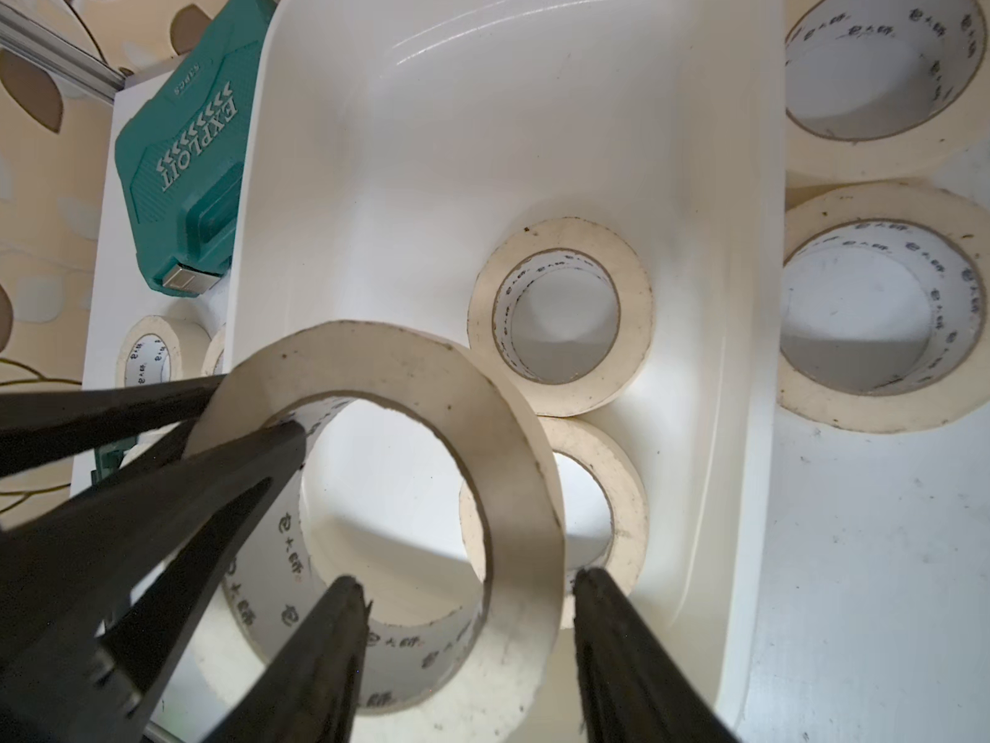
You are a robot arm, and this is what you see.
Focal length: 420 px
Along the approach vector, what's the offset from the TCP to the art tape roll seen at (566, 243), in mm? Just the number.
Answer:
202
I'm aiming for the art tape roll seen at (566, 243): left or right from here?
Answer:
right
